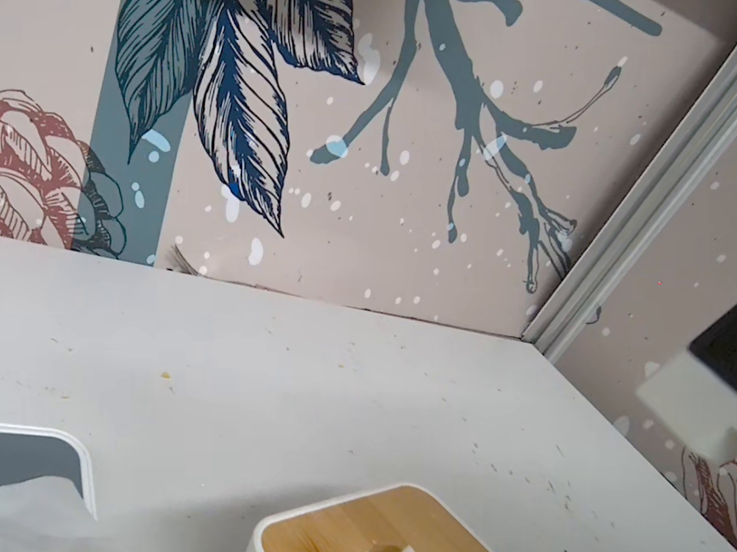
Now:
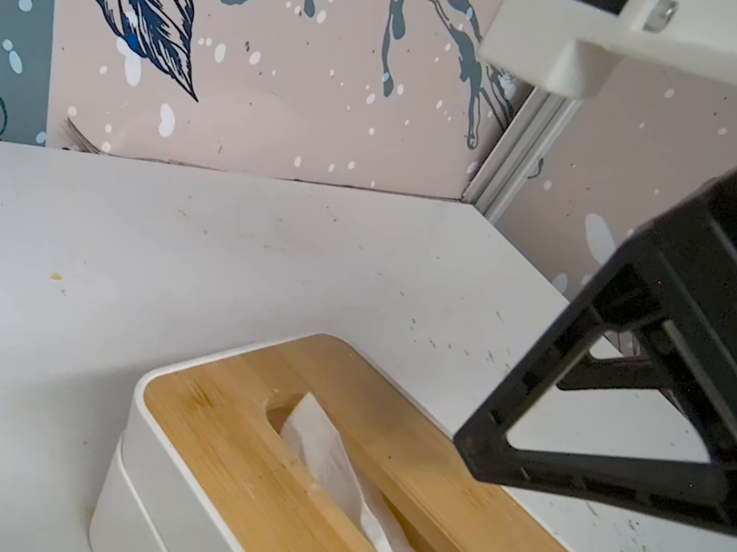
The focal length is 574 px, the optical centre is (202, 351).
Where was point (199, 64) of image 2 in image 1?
[287, 209]
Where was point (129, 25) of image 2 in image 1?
[233, 175]
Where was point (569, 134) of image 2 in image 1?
[626, 286]
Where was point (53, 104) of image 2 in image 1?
[165, 233]
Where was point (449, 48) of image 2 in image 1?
[509, 206]
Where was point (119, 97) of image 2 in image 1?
[218, 230]
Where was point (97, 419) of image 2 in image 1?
[199, 498]
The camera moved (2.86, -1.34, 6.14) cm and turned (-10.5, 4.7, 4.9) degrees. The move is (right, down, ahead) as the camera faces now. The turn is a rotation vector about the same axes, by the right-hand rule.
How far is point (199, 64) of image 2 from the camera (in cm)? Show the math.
In image 1: (287, 209)
Lens distortion: small, but non-square pixels can throw off triangulation
Depth ≈ 53.7 cm
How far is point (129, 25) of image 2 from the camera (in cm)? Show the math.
In image 1: (233, 175)
Lens distortion: small, but non-square pixels can throw off triangulation
Depth ≈ 49.0 cm
